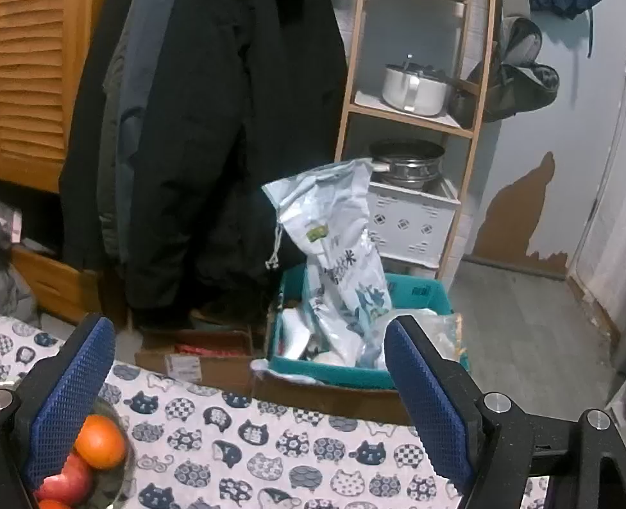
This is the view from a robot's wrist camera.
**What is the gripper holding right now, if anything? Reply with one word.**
Nothing

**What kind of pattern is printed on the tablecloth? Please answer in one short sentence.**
It has cartoon cats in grey and dark blue on a white background.

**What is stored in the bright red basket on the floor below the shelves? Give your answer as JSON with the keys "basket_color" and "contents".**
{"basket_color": "teal, not red", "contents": "white and clear plastic bags"}

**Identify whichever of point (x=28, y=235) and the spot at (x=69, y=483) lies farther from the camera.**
Point (x=28, y=235)

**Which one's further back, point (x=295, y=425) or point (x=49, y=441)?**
Point (x=295, y=425)

